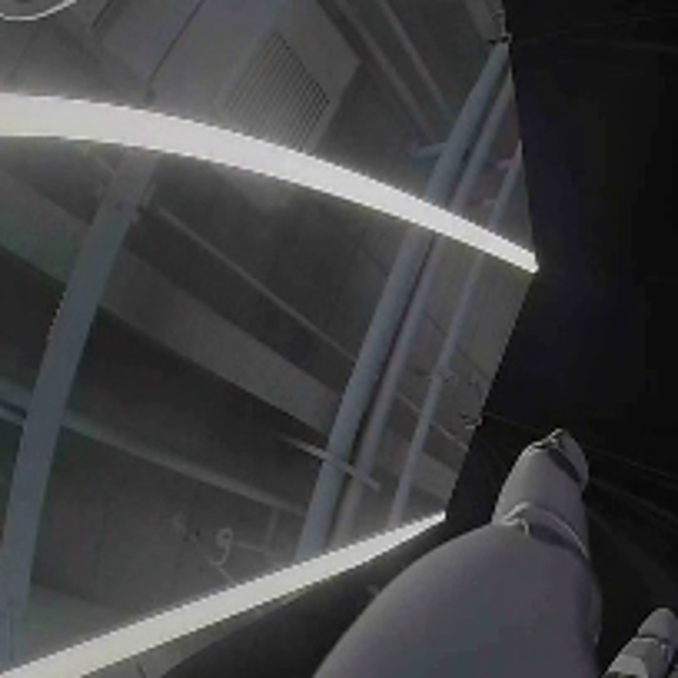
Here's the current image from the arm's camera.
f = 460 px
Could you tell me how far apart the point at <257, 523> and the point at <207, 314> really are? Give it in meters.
0.902m.
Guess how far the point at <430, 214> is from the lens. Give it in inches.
78.8in.
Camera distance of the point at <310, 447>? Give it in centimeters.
244.4cm.
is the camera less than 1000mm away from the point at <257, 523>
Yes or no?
No.
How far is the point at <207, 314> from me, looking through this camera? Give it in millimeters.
2303mm.
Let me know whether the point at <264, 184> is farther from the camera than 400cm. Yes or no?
No.
